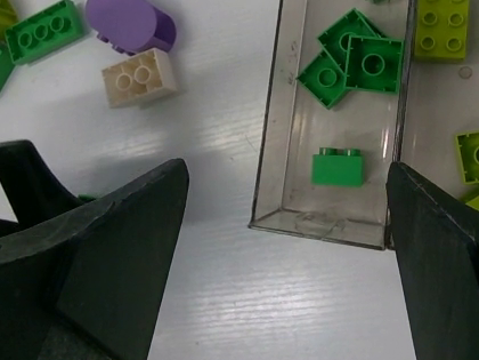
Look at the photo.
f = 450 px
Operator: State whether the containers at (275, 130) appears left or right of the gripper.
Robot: left
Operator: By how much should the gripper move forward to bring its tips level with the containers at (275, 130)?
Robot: 97 mm
